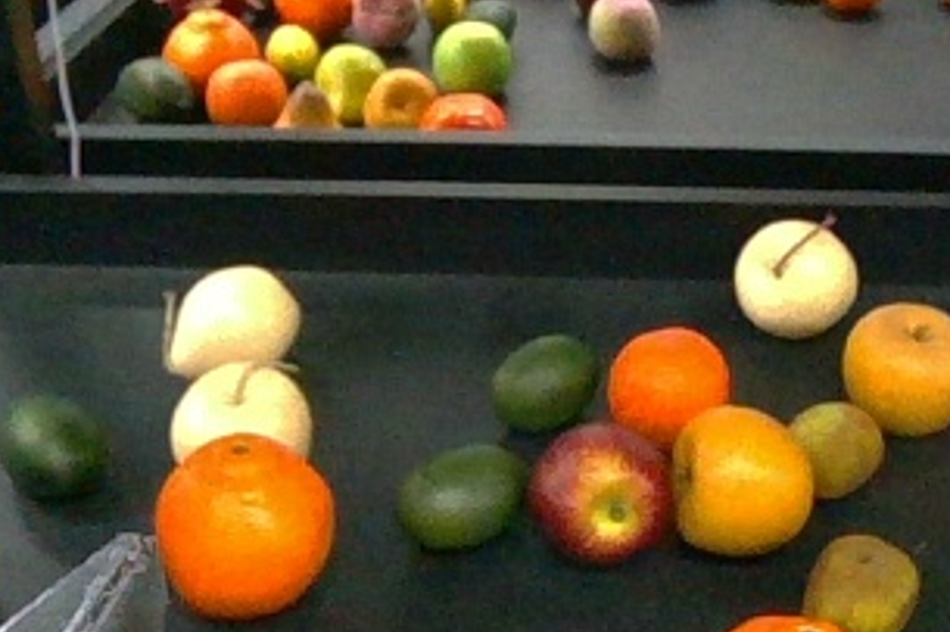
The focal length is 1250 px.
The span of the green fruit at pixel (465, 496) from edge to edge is 7 centimeters.
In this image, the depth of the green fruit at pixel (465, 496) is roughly 72 centimeters.
